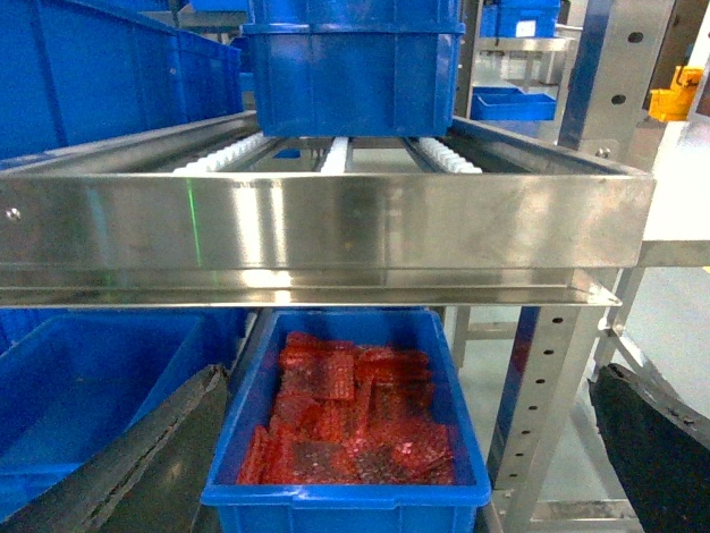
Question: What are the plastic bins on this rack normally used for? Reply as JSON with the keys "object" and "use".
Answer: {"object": "plastic bin", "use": "storing and carrying items"}

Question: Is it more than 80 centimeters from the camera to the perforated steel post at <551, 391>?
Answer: nope

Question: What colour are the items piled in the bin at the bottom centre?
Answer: The items in that bin are red.

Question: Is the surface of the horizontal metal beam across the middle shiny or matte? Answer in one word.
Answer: Shiny

